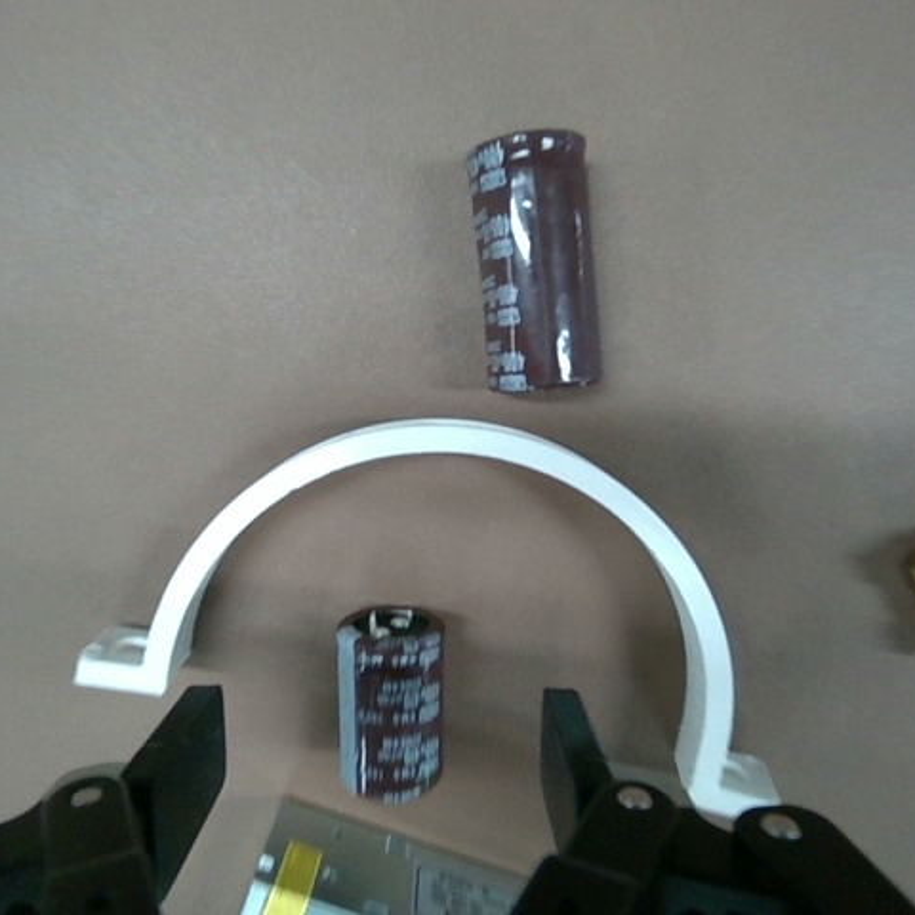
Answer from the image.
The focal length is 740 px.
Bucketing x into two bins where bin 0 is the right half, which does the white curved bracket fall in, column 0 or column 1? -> Column 1
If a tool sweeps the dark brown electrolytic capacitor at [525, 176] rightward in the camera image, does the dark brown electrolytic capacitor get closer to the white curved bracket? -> No
